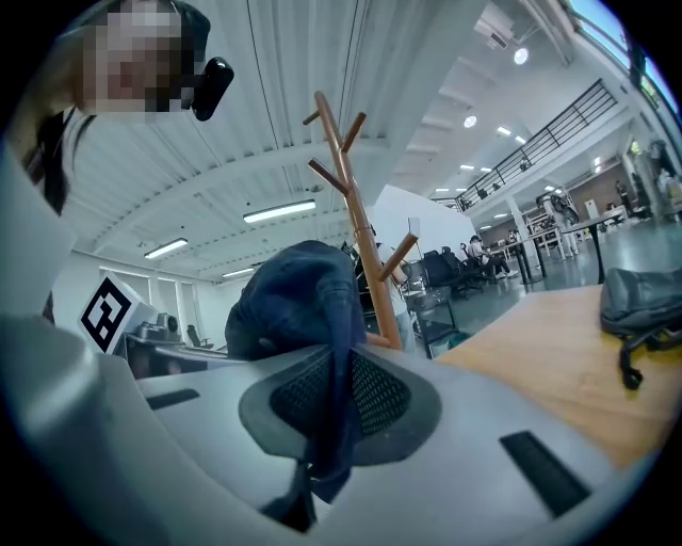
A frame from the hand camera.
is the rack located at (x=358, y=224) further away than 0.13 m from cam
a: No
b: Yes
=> b
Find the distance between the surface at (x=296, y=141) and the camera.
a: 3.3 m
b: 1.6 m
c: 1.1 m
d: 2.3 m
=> b
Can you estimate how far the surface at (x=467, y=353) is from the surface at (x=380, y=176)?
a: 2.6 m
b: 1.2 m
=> a
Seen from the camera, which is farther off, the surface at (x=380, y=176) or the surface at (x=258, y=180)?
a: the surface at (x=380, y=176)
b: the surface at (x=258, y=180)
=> a
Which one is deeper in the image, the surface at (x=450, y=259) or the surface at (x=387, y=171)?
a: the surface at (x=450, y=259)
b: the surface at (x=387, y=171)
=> a
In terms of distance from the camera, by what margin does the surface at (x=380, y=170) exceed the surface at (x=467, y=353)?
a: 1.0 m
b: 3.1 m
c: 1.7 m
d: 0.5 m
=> c
